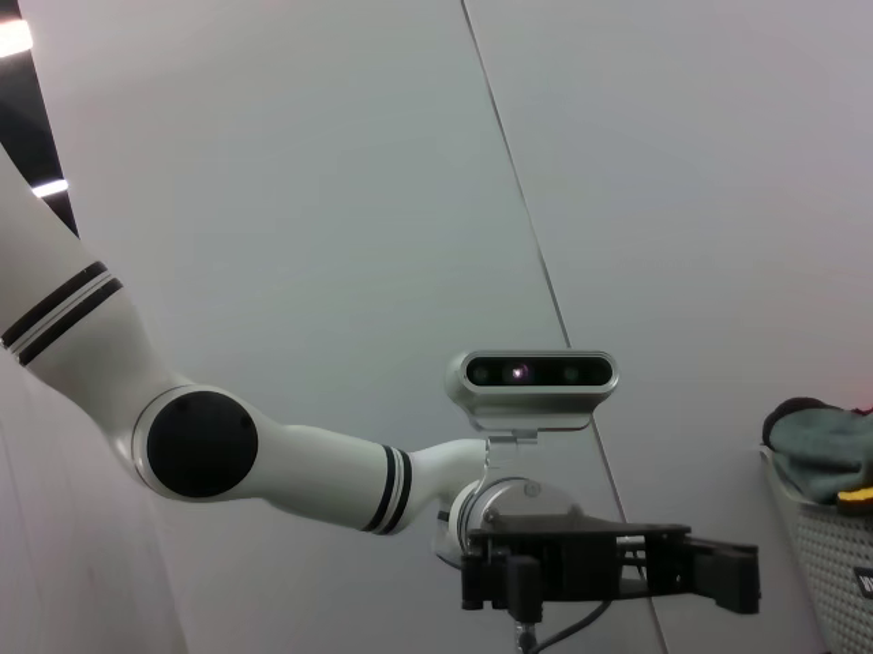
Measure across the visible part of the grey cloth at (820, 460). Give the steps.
Actual size ≈ 7.0 cm
Edge pixels: (820, 408), (820, 502)
Size in pixels = 502 − 408 = 94 px
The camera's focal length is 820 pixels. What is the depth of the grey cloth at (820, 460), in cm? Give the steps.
Distance = focal length × actual size / size in pixels = 820 × 7.0 / 94 = 61.1 cm
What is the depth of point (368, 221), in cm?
75.0
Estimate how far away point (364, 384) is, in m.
0.732
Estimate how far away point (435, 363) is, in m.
0.735
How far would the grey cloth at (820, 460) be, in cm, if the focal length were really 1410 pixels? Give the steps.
Distance = focal length × actual size / size in pixels = 1410 × 7.0 / 94 = 105.0 cm
